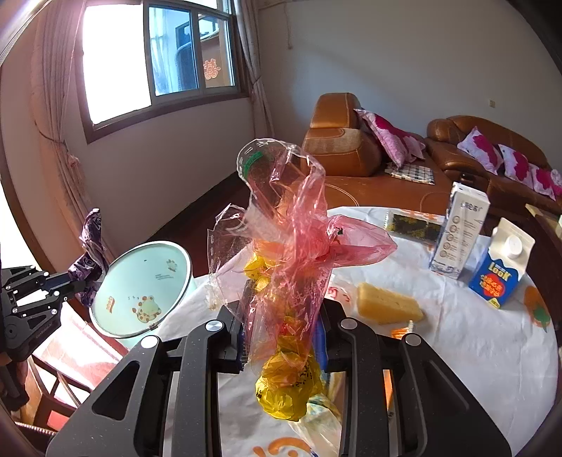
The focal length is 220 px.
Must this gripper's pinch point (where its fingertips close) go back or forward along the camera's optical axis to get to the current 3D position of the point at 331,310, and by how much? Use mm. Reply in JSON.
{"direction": "back", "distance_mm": 39}

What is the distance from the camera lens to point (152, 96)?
3.670ft

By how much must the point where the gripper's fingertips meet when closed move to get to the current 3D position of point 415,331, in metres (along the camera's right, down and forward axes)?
(0.158, 0.081, 0.066)

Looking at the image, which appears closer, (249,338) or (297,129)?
(249,338)

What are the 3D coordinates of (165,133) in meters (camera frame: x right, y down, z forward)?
(-0.792, -0.689, 1.280)

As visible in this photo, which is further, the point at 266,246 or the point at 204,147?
the point at 204,147

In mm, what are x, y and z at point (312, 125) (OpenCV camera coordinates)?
(222, -670, 1256)

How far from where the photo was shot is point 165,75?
119.1 centimetres

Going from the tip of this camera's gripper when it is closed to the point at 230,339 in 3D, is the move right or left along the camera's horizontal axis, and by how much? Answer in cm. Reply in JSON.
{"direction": "left", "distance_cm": 2.0}

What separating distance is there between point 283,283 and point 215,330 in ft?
0.11

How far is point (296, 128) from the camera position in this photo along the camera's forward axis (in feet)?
8.10

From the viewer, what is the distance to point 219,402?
0.15m

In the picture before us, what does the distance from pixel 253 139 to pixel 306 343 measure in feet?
8.48

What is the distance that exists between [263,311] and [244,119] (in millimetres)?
2456

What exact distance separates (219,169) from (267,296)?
203.3 centimetres

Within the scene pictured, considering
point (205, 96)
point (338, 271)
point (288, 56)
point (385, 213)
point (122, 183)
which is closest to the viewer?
point (338, 271)

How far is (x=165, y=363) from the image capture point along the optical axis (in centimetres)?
6.3

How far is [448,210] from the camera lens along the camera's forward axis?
223 millimetres

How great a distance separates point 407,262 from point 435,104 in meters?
2.59

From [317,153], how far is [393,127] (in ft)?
2.31

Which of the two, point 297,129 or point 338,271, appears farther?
point 297,129

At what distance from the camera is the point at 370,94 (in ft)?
6.38

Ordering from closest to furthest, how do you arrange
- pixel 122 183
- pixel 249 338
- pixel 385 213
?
pixel 249 338 < pixel 385 213 < pixel 122 183

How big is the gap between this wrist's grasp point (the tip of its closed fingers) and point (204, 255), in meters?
1.30

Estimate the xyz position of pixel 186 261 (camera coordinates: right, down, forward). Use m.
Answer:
(-0.160, 0.054, 0.354)

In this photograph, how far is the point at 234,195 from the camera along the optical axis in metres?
2.01

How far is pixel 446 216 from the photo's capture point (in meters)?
0.23
